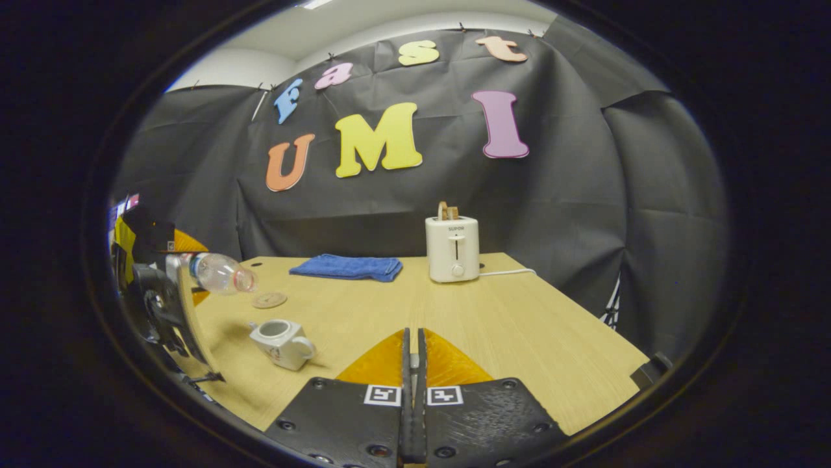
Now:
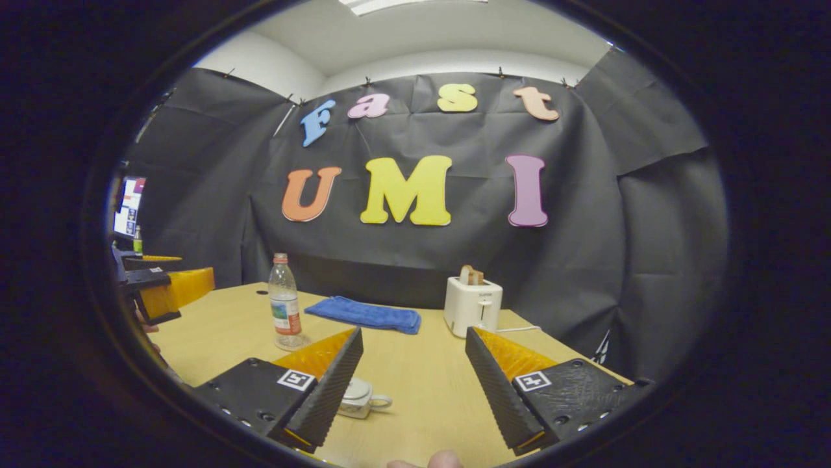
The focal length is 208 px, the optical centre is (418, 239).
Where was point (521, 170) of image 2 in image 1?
[491, 104]
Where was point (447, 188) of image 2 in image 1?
[415, 130]
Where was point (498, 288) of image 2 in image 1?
[472, 221]
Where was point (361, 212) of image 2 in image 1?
[336, 169]
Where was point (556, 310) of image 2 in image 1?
[553, 251]
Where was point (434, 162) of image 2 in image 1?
[399, 109]
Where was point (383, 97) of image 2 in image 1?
[346, 66]
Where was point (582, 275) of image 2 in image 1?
[578, 211]
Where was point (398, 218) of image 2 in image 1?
[371, 167]
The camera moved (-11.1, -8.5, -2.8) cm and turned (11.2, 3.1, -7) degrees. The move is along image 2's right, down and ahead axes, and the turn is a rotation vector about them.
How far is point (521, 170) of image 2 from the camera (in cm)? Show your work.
In image 1: (491, 104)
Lens distortion: too large to triangulate
Depth ≈ 64.7 cm
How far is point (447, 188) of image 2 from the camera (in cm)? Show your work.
In image 1: (415, 130)
Lens distortion: too large to triangulate
Depth ≈ 75.1 cm
